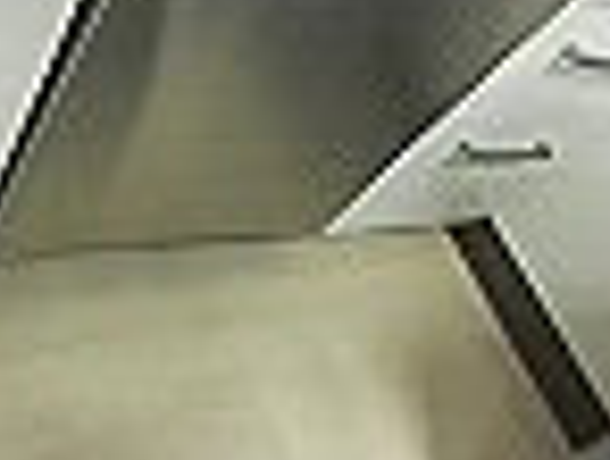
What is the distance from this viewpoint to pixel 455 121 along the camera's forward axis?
3.778 ft

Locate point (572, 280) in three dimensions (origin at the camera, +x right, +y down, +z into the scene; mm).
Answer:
(505, 94, 1472)

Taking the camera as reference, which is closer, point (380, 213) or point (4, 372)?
point (4, 372)

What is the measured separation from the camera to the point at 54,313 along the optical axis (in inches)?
42.70

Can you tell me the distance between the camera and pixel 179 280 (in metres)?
1.25

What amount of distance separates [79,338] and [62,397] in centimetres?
9.1

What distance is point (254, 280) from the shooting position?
1.34m

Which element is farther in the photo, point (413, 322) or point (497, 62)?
point (413, 322)

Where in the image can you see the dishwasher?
[296,37]

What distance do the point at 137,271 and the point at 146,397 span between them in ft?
0.69

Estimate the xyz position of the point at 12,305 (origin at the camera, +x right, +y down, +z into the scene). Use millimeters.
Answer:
(-414, 106, 1058)

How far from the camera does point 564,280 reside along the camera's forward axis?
1.49 metres

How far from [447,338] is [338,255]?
0.904 feet

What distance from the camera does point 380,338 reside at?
143.2cm

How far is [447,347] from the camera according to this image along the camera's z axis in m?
1.52

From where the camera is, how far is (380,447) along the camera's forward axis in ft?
4.25

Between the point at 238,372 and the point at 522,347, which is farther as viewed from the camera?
the point at 522,347

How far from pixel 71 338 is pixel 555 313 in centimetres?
92.2
